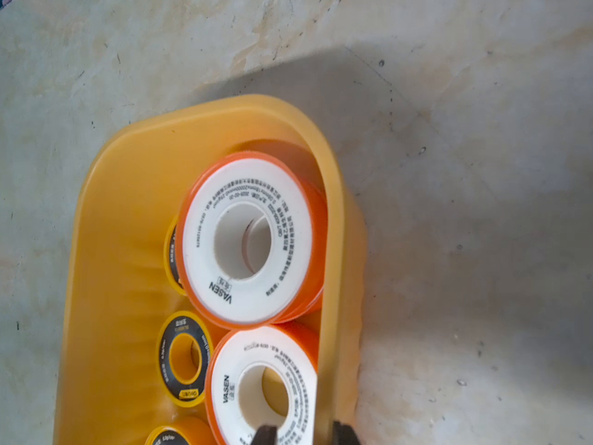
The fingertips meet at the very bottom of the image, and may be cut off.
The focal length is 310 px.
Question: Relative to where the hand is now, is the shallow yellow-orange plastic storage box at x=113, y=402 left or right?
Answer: left

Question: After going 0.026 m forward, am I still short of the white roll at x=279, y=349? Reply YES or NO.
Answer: YES

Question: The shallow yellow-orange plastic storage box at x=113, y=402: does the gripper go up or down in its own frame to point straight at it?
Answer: down

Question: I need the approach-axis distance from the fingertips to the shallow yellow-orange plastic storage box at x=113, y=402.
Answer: approx. 7.0 cm

